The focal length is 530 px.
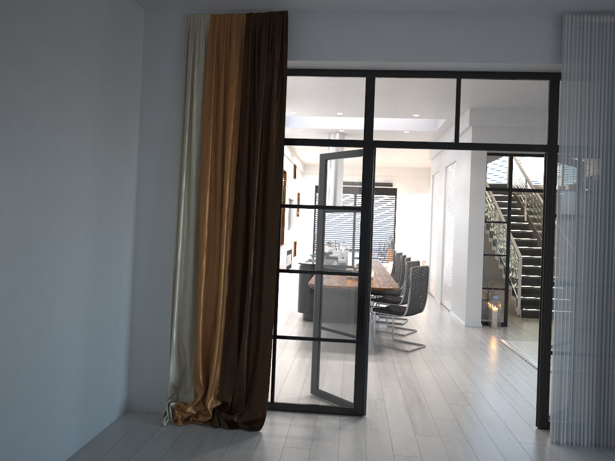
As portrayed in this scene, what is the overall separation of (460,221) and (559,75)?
16.1ft

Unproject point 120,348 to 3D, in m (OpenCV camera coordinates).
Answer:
(-1.37, 0.97, 3.91)

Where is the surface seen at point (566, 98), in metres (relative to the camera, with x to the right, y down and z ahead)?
(1.85, -0.84, 3.80)

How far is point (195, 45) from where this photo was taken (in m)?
4.06

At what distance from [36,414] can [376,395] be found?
2.78 m

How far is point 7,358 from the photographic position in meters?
2.62

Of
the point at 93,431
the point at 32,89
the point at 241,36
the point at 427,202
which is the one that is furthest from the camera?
the point at 427,202

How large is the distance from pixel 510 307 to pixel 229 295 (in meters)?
7.96

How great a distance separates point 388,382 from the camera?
508cm

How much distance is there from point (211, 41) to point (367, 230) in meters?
1.87

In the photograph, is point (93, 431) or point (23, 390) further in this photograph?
point (93, 431)

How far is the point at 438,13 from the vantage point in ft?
12.9

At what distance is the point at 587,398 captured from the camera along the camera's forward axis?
3.73m

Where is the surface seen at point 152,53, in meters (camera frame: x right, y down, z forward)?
(-1.19, -1.26, 4.10)

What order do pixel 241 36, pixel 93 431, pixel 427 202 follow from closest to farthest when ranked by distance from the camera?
pixel 93 431, pixel 241 36, pixel 427 202

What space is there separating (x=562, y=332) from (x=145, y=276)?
309cm

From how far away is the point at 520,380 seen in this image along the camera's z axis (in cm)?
530

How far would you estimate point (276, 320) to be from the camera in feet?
13.8

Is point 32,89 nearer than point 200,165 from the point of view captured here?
Yes

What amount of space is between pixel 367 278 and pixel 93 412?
2145 millimetres

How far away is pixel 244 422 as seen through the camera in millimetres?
3770

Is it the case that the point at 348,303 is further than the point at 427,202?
No

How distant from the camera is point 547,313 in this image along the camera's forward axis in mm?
4023
